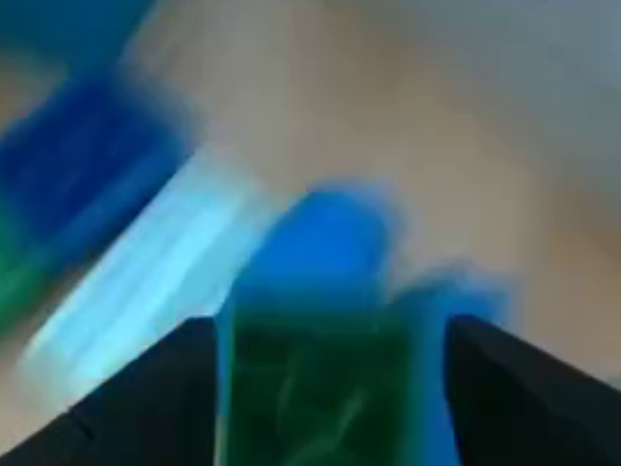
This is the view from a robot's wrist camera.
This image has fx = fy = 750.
range to the spot at pixel (601, 244) (centimetres):
21.1
range to the spot at pixel (471, 404) (centimetres):
9.6
range to the spot at pixel (244, 86) (centimetres):
22.1
range to the spot at pixel (114, 124) (centimetres):
18.8
range to the spot at pixel (260, 149) (centimetres):
21.3
range to the spot at pixel (28, 121) (centimetres):
18.4
